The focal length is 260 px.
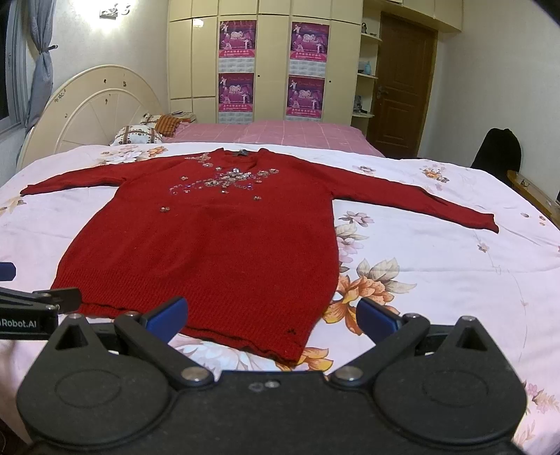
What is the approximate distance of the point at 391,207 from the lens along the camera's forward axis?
526 millimetres

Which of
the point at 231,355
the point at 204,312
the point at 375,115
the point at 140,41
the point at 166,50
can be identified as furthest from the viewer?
the point at 375,115

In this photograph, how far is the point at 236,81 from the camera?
2.441 metres

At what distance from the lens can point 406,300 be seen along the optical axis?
0.318m

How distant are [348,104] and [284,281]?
112.79 inches

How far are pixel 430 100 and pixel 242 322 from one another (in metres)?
3.860

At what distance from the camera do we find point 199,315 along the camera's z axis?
275mm

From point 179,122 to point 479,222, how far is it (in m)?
2.370

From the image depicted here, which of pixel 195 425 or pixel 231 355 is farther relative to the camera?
pixel 231 355

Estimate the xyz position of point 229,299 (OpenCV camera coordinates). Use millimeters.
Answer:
(-55, 71, 298)

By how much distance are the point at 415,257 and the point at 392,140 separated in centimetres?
341.2

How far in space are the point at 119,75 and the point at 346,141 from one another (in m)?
1.874

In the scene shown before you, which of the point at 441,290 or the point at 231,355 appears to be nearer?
the point at 231,355

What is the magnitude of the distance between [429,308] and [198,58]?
3025 mm

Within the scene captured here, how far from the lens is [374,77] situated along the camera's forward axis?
8.325 feet

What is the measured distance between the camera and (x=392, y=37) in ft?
7.494

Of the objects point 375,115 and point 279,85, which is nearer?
point 279,85

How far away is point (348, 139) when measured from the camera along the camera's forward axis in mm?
1793

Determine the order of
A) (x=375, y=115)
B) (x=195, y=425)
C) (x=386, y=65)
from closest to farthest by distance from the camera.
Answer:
1. (x=195, y=425)
2. (x=386, y=65)
3. (x=375, y=115)

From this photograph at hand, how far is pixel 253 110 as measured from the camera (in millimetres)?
2659

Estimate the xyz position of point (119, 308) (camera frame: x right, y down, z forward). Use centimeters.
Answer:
(-19.1, 8.4, 26.6)

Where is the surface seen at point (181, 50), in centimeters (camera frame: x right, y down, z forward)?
(-104.0, -207.3, 216.1)

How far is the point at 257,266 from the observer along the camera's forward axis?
346 millimetres
